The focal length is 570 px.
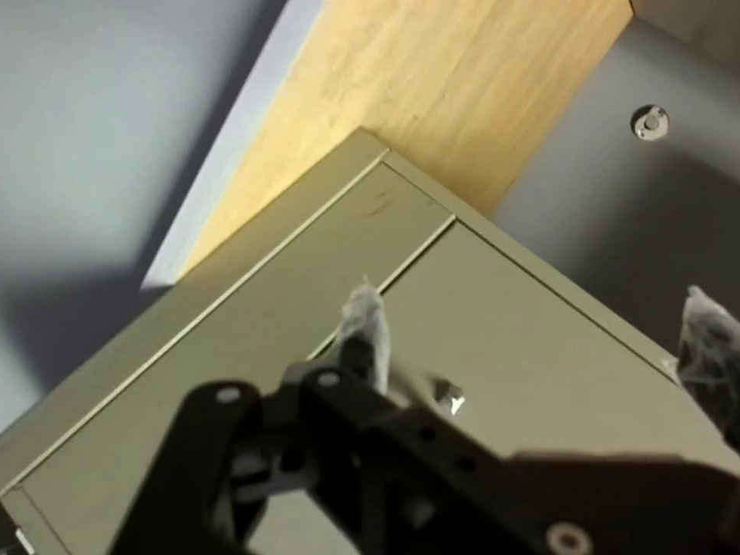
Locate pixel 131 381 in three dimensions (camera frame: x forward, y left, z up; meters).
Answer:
(0.442, 0.179, -0.079)

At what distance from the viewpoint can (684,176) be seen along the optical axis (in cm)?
116.2

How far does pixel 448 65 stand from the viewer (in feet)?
1.873

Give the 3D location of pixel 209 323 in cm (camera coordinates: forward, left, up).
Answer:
(45.6, 12.5, -3.6)

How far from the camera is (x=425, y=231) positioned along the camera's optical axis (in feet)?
1.557

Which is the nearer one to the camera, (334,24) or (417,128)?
(334,24)

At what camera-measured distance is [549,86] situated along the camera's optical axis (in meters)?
0.836

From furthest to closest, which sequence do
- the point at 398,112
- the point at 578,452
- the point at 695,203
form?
the point at 695,203
the point at 398,112
the point at 578,452

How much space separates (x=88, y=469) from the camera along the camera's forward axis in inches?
16.40

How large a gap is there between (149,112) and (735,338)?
1.383 feet

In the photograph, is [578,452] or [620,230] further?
[620,230]

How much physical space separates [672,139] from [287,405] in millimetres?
1273

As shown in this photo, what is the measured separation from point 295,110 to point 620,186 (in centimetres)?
102.7

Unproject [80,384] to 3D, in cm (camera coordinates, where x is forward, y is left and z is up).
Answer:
(44.3, 21.6, -8.0)

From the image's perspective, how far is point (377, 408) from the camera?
103 millimetres

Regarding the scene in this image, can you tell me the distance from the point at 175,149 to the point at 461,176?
1.501 ft

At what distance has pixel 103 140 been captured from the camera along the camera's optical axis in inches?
17.89

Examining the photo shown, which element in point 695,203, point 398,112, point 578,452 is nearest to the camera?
point 578,452

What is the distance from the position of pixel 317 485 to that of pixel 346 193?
1.302ft

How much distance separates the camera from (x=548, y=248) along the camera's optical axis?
140.7cm

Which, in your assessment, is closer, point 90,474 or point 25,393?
point 90,474

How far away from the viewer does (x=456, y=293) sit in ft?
1.475

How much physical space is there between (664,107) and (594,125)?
0.152 m
